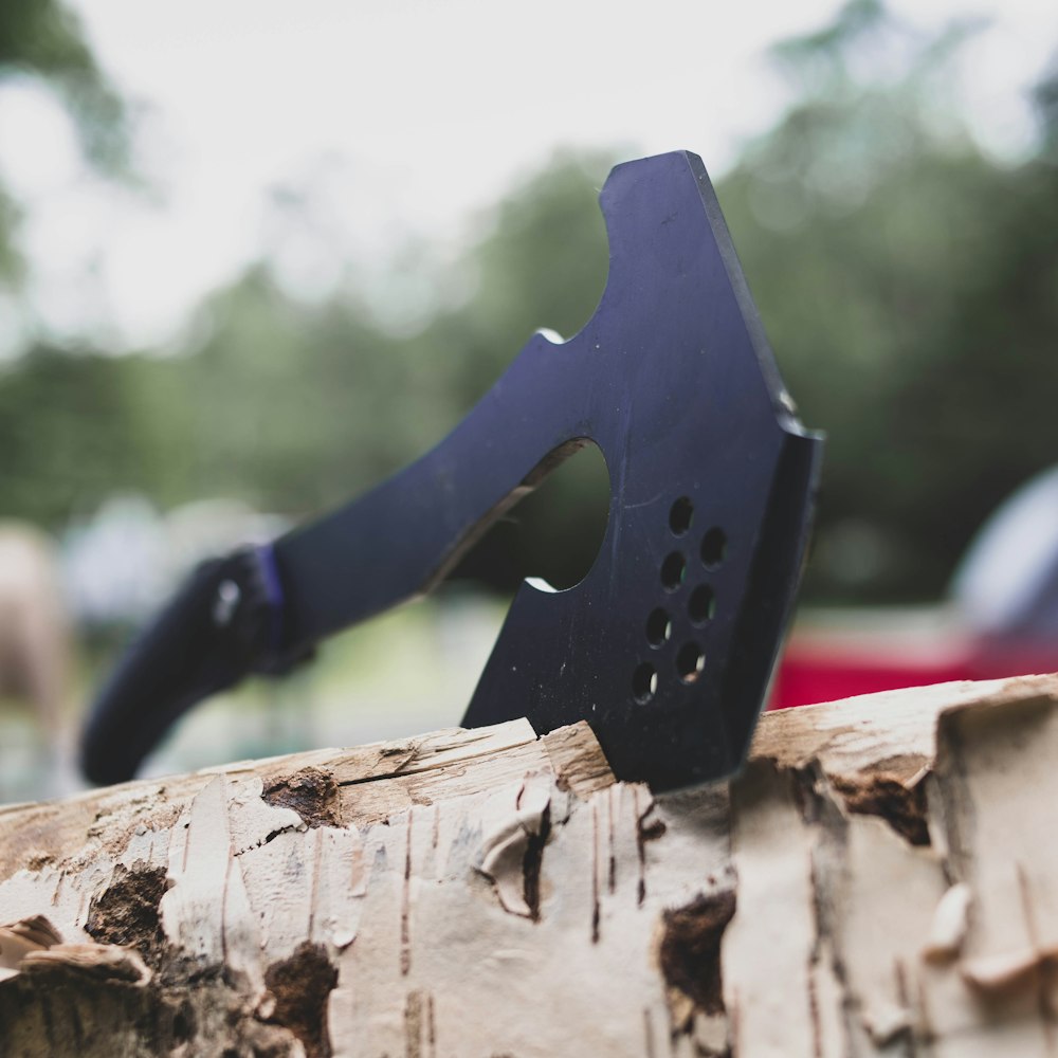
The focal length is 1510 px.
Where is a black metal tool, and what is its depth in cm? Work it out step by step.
Pixel: (649, 565)
Endpoints: (93, 777), (786, 396)
Span in pixels = sqrt((786 - 93)^2 + (777 - 396)^2) = 791 px
Actual span ≈ 23.0 cm
Depth = focal length * actual span / span in pixels = 1510 * 23.0 / 791 = 43.9 cm
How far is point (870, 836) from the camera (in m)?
0.405
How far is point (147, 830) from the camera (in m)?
0.465
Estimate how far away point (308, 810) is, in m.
0.456
